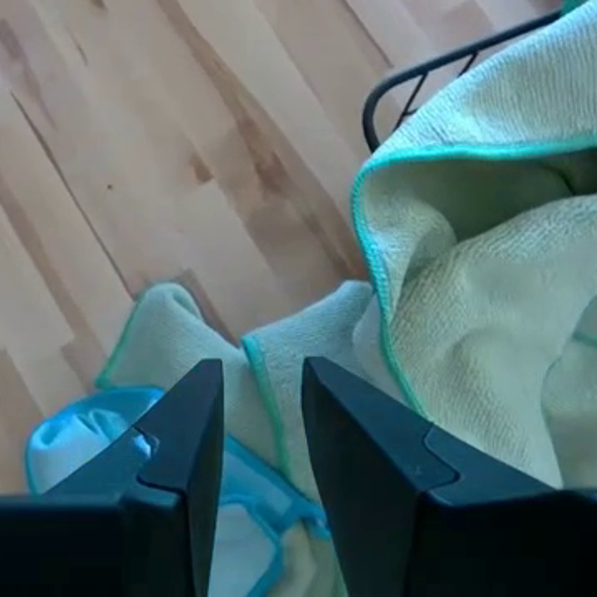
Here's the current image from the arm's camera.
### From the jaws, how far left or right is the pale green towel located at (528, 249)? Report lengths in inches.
For the fingers to line up with the pale green towel located at (528, 249), the hand should shift 4.3 in right.

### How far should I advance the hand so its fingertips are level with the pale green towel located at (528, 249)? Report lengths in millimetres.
Along where the gripper points, the separation between its tips and the pale green towel located at (528, 249) is 109 mm.

